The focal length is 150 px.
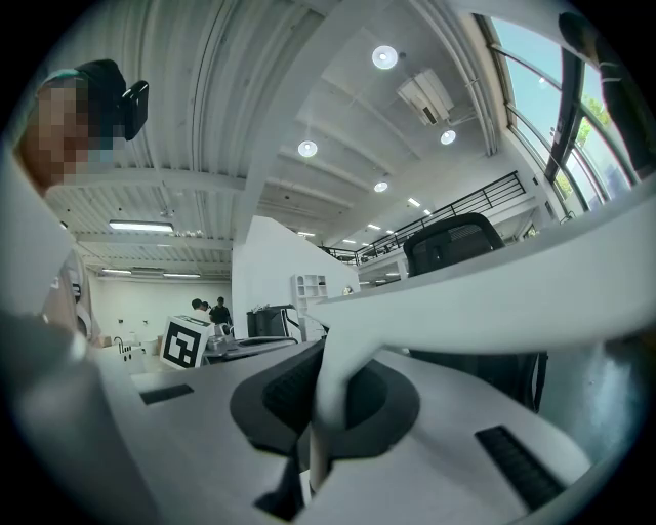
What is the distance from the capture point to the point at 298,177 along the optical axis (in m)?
5.12

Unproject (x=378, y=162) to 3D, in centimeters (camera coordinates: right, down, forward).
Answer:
(170.6, -361.5, 479.4)

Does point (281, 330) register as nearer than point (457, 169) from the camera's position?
Yes

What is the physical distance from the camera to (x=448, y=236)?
1.136 feet

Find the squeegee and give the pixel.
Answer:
(411, 308)

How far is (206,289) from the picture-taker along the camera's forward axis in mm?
4219

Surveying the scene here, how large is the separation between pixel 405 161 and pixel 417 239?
20.367ft

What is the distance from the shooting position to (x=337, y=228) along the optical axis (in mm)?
6998

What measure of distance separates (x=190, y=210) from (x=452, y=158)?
277.83 inches

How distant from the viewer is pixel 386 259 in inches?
240.62

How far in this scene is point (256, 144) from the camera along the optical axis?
114.7cm

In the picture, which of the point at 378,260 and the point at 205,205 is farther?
the point at 378,260

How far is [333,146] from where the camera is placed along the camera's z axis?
13.800 ft

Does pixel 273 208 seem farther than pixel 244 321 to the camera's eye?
Yes

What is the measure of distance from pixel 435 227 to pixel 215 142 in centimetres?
198.3

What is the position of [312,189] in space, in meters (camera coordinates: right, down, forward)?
(-0.722, -2.935, 5.678)

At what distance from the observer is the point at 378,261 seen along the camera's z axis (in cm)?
633.1

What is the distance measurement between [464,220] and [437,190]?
18.942 ft
